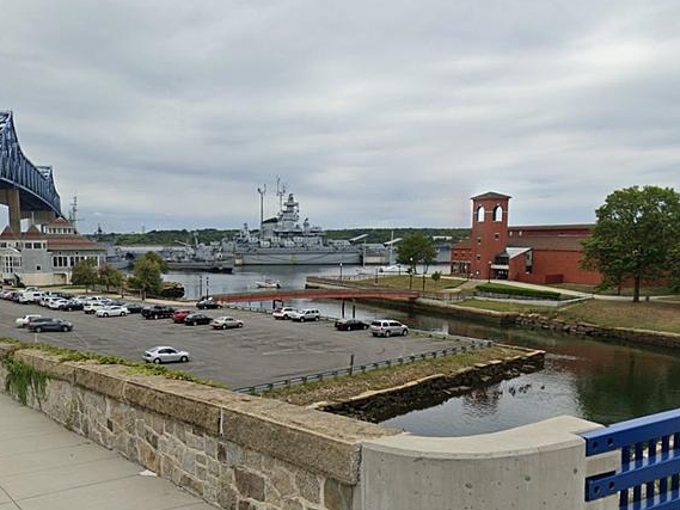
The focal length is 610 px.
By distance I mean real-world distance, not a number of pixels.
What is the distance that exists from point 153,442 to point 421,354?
3206cm

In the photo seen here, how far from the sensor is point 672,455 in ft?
12.8

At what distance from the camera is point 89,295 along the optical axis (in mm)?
72939

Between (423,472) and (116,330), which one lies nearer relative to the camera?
(423,472)

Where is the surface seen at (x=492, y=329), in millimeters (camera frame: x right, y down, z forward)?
(15381, 7504, 59925)

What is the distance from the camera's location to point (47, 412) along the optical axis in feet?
31.3

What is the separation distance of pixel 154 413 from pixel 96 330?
39198 mm

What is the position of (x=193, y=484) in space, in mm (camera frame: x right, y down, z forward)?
(-1383, 2182, 5741)

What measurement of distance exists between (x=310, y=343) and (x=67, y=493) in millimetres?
33886

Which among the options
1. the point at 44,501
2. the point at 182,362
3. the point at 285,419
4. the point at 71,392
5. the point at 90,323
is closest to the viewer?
the point at 285,419

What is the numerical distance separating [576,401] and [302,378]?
14.0 meters

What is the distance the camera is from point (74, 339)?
3672 cm

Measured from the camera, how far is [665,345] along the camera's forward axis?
152 ft

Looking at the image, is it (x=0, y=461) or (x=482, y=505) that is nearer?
(x=482, y=505)

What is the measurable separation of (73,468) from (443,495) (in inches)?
193

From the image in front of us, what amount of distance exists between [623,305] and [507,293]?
50.5 feet

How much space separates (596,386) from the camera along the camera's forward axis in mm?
33507

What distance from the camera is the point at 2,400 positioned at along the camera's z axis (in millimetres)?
11205

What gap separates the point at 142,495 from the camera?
582 centimetres

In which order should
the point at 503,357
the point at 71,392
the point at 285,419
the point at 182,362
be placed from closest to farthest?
the point at 285,419, the point at 71,392, the point at 182,362, the point at 503,357

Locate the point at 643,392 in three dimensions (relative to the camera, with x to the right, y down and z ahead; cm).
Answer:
(1667, 756, 3209)

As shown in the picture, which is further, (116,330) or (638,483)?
(116,330)

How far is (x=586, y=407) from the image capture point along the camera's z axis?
28939mm
